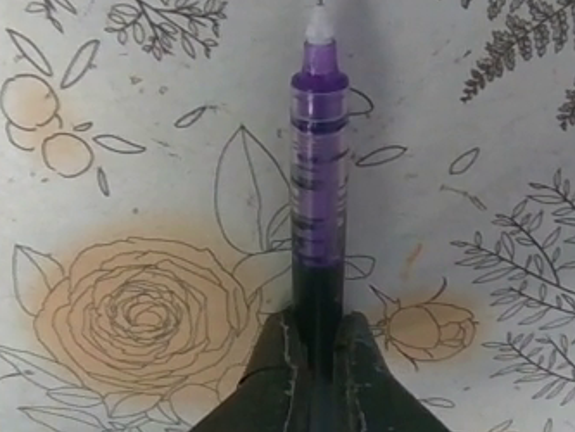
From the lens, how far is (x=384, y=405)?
93mm

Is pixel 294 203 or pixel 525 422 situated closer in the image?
pixel 294 203

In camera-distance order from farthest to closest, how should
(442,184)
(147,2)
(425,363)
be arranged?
1. (425,363)
2. (442,184)
3. (147,2)

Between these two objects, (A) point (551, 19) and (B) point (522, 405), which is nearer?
(A) point (551, 19)

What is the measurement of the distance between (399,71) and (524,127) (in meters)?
0.026

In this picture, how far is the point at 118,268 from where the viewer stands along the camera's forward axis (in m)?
0.140

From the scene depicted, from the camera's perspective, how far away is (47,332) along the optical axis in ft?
0.481

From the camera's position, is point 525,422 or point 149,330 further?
point 525,422

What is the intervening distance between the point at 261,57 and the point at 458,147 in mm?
38

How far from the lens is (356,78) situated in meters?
0.123

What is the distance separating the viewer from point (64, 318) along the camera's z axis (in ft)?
0.476

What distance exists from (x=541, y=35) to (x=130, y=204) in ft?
0.247

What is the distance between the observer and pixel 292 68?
4.78 inches

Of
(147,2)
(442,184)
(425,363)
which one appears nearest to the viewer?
(147,2)

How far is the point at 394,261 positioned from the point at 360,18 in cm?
4.8

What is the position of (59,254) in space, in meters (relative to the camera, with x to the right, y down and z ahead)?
(-0.041, 0.007, 0.137)

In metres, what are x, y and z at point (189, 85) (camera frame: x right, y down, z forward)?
(-0.016, -0.021, 0.122)

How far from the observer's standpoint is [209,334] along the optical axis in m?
0.150

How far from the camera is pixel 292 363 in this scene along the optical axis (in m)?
0.111

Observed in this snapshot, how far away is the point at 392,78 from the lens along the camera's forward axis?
0.405 feet

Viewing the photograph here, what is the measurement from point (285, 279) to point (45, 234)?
44 millimetres

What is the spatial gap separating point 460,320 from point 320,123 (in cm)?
5.9

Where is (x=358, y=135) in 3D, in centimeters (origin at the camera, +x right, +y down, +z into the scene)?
(1.2, -1.4, 12.9)
